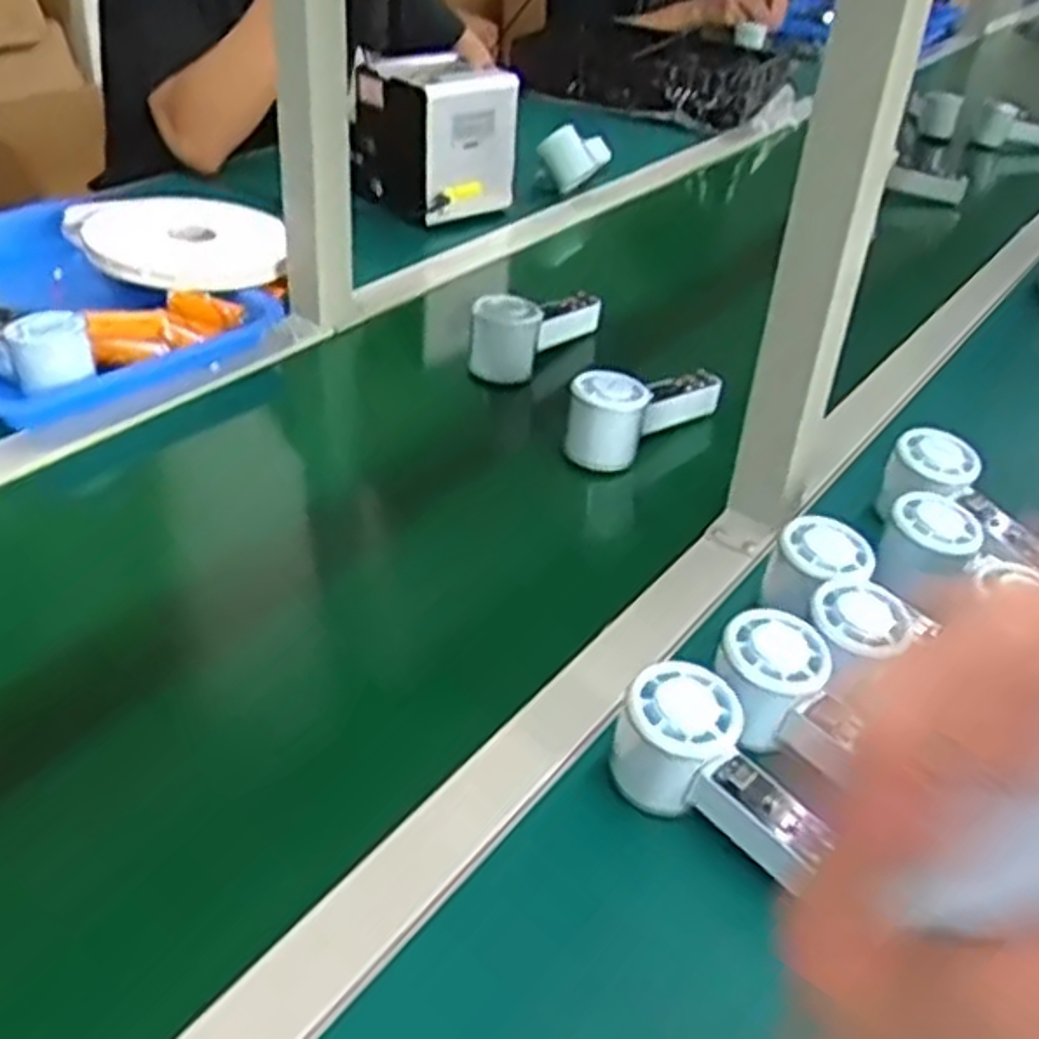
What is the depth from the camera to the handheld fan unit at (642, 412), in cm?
85.4
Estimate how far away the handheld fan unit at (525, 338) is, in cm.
93.7
